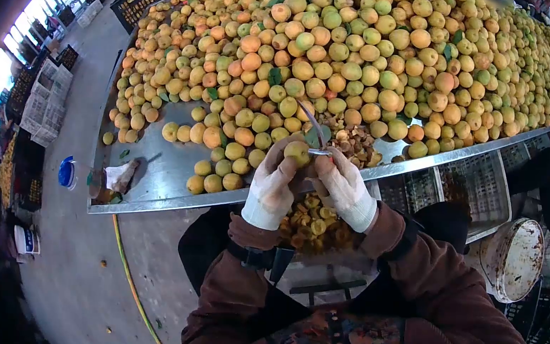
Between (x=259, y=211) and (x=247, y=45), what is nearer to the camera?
(x=259, y=211)

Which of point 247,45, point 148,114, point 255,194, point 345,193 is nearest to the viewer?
point 345,193

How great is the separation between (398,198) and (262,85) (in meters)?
0.708

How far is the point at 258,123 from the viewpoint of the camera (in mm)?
460

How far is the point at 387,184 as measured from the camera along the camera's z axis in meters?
0.858

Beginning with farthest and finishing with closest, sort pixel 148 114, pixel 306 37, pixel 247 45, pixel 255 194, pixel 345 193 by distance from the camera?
pixel 148 114 > pixel 247 45 > pixel 306 37 > pixel 255 194 > pixel 345 193

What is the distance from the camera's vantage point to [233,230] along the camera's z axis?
0.332m

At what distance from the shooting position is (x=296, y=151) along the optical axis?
300mm

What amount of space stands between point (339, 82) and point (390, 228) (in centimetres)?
33.8

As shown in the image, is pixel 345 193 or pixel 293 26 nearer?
pixel 345 193

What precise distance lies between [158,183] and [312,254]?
0.500 metres

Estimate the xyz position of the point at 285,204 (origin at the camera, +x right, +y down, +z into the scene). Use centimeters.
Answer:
(1.6, 5.2, 34.6)

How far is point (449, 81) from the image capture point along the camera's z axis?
0.357 m

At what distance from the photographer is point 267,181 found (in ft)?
1.020

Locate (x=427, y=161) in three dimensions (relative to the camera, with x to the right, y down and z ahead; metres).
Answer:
(0.331, -0.017, 0.393)

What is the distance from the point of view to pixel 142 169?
1.870 ft

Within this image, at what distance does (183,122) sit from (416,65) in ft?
2.098

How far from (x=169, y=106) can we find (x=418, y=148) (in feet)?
2.269

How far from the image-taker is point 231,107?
471mm

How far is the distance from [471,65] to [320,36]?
0.393 meters

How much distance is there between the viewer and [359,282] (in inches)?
27.51

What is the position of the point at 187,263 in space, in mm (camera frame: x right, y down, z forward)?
(-183, 184, 391)
